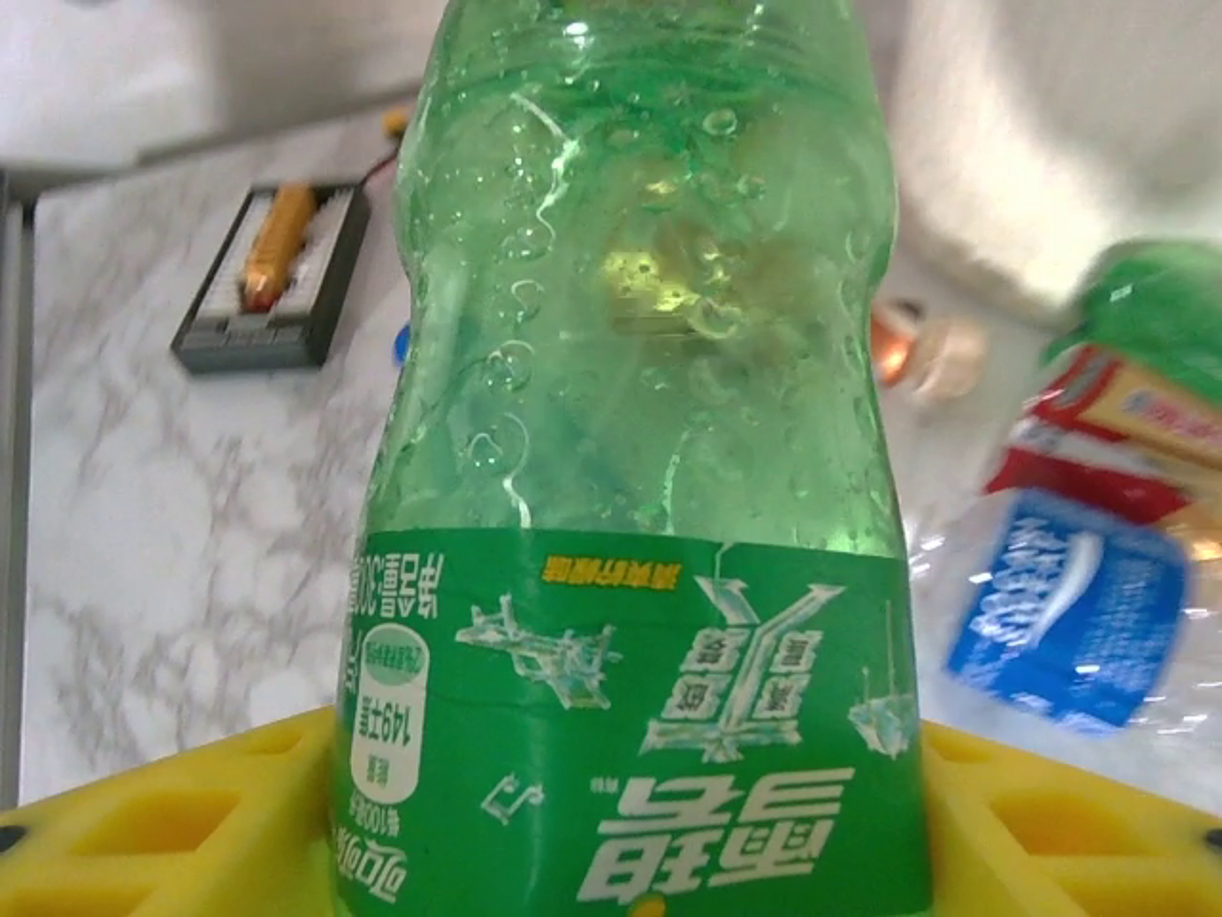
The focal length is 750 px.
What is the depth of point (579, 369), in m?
0.067
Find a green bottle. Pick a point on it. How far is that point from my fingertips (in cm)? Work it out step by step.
Where the fingertips would meet: pixel (615, 755), depth ≈ 9.3 cm
Green bottle: pixel (642, 478), depth ≈ 6.3 cm
Forward = object depth − fingertip depth = 6.3 − 9.3 = -3.0 cm
Right of the fingertips ≈ 0.2 cm
Down from the fingertips ≈ -3.5 cm
Total distance = √(forward² + right² + down²) = √((-3.0)² + 0.2² + (-3.5)²) = 4.6 cm
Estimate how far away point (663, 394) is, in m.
0.066
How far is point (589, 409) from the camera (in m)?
0.065
